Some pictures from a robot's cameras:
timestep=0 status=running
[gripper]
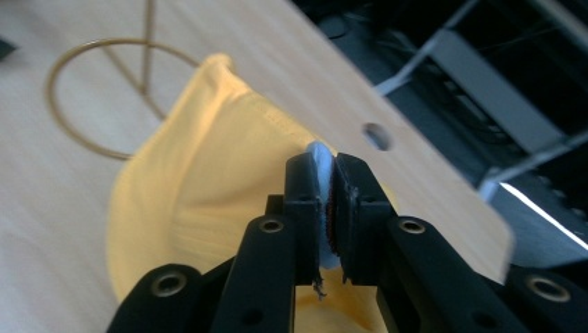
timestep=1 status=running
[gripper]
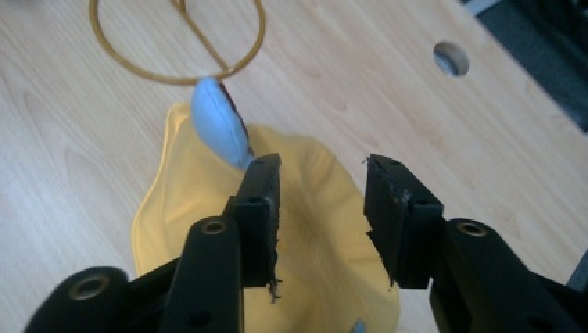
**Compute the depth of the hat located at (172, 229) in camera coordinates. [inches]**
About 9.0 inches.

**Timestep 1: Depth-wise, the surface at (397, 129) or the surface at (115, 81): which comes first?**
The surface at (115, 81).

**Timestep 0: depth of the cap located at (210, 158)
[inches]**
About 6.4 inches.

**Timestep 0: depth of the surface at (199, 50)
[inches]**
About 14.8 inches.

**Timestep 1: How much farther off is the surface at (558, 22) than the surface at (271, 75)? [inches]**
About 45.3 inches.

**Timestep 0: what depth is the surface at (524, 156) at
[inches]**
About 60.5 inches.

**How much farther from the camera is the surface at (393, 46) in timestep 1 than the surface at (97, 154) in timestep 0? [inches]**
3.3 inches.

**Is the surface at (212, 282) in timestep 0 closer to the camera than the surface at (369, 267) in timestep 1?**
Yes.

